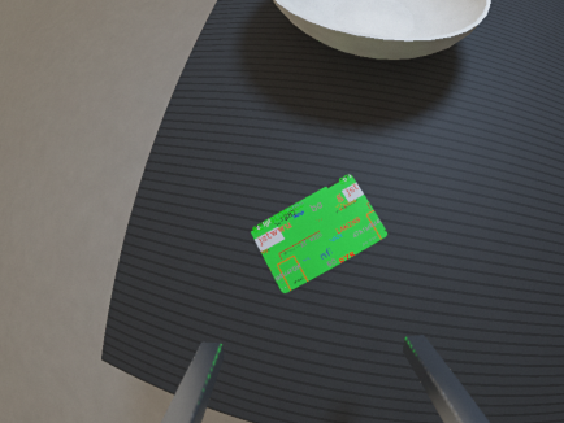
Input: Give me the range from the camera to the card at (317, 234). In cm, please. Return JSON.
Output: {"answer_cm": 22.2}
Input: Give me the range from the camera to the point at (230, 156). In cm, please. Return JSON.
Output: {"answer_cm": 24.9}
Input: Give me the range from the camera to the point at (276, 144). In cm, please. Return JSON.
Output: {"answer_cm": 24.5}
